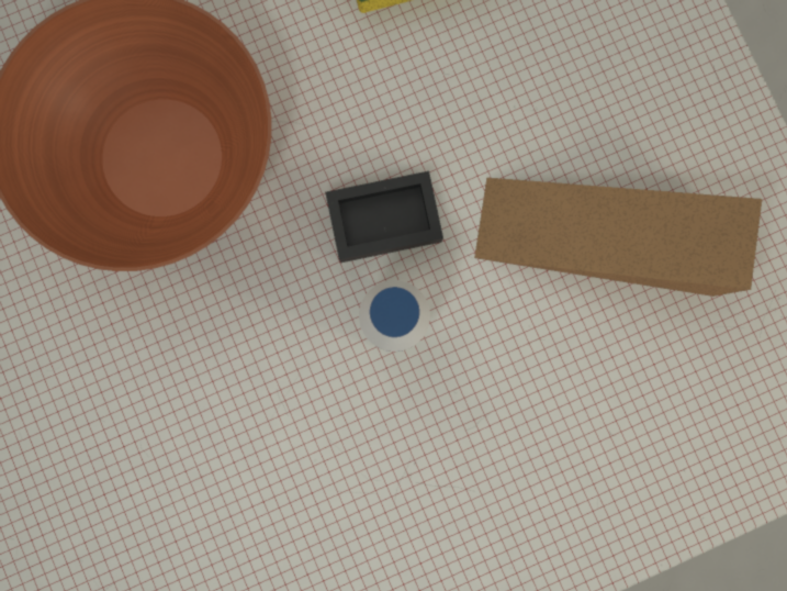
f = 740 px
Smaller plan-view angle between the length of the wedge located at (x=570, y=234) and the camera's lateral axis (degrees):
9
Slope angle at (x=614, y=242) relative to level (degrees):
18
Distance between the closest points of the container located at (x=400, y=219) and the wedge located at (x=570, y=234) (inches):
1.1
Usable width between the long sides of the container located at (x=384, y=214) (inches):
1.4
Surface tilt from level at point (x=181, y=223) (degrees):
50
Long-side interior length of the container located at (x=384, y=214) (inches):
2.5
